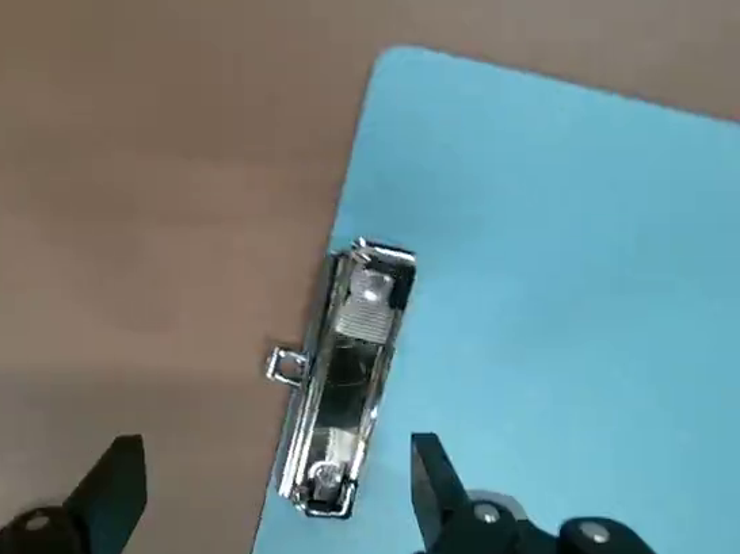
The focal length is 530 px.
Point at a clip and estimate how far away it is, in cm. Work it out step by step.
Location: (350, 381)
Opposite edges: (292, 502), (362, 239)
Span in the image = √((362 − 292)² + (502 − 239)²) = 272 px
Actual span ≈ 9.5 cm
Distance from the camera = focal length × actual span / span in the image = 530 × 9.5 / 272 = 18.5 cm
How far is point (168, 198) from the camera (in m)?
0.170
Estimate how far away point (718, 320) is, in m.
0.172
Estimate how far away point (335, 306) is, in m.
0.170
